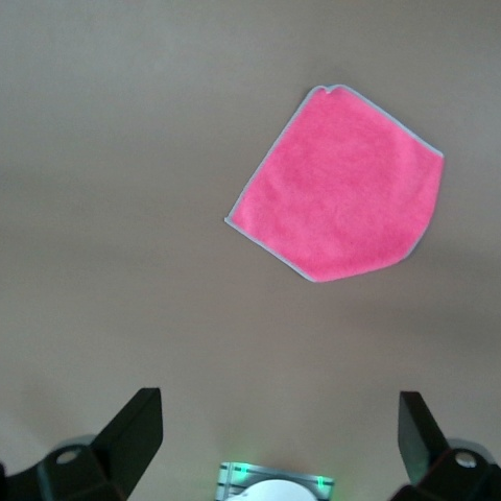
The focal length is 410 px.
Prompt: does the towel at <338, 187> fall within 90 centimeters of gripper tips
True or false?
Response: true

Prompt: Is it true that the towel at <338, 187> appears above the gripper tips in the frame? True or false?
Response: true

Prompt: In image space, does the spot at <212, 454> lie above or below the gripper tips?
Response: below

